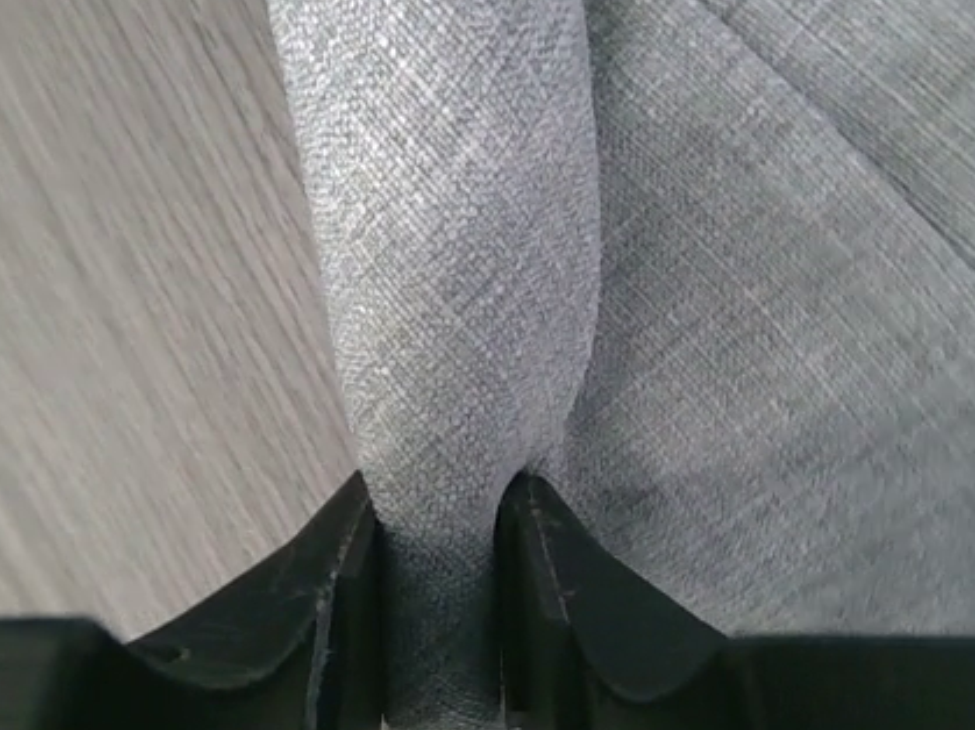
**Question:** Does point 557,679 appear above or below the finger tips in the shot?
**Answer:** below

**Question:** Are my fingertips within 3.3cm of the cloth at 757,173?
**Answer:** nope

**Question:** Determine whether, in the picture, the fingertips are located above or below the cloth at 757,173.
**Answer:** below

